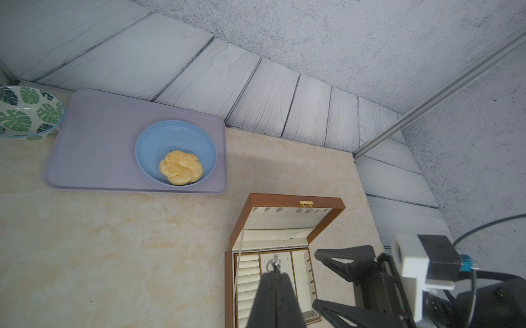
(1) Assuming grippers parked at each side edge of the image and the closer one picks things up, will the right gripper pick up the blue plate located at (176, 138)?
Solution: no
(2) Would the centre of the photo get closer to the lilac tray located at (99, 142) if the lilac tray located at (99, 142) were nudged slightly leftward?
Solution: no
